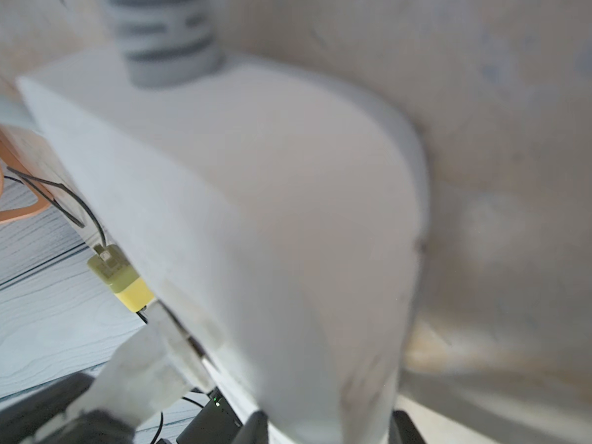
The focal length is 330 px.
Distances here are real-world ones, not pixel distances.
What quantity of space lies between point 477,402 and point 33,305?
705 mm

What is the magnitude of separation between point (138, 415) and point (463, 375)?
89 millimetres

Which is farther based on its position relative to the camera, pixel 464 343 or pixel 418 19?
pixel 464 343

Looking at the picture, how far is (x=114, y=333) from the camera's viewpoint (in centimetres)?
64.8

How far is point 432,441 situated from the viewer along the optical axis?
0.107 meters

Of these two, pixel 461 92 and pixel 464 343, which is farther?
pixel 464 343

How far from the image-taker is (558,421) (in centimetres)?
5.9

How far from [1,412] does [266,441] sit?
62 millimetres

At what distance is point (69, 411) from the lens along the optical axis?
0.085m

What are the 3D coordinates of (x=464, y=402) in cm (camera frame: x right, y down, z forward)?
(4.2, 4.2, 7.9)

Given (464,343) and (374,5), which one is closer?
(374,5)

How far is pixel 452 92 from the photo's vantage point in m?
0.037

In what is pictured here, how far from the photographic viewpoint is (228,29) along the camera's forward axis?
0.173 feet

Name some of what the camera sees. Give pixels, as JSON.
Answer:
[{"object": "ribbed grey cord collar", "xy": [156, 14]}]

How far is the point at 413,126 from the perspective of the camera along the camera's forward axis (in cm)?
4.1

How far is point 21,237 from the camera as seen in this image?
54.0 cm

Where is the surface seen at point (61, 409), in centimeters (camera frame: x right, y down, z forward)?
(-5.6, 4.2, 8.7)
